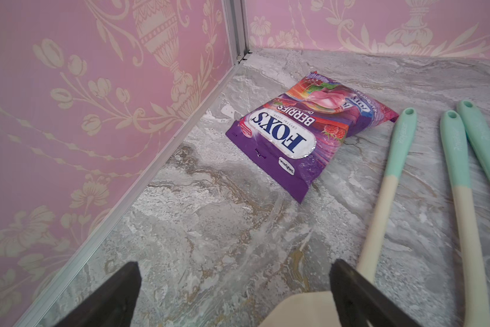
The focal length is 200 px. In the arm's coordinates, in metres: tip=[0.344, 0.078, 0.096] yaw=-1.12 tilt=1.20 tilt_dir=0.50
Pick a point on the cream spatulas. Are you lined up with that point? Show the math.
Cream spatulas: at (464, 212)
Spot straight below the gripper: (249, 299)
Error right in the picture ≈ 0.189 m
Error up in the picture ≈ 0.053 m
Picture right, in the arm's axes = (cos(yaw), sin(yaw)) = (cos(-1.12), sin(-1.12)) = (0.436, -0.900)
Picture up, in the arm's axes = (-sin(yaw), cos(yaw)) = (0.900, 0.436)
Move = error right · picture right + error up · picture up = 0.189 · (0.436, -0.900) + 0.053 · (0.900, 0.436) = (0.130, -0.147) m
New position = tip + move = (0.344, 0.078) + (0.130, -0.147) = (0.474, -0.069) m
Length of the move = √(0.130² + (-0.147)²) = 0.196 m
Lined up (within 0.02 m)? 0.196 ≥ 0.02, so no
